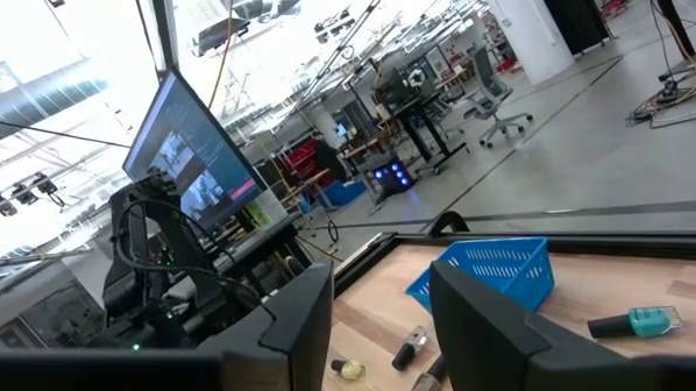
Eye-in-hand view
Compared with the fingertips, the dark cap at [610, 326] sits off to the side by twenty-two centimetres to the right.
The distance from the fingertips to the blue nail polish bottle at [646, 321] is thirty-one centimetres.
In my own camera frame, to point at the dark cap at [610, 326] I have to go down.
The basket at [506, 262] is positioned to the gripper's right.
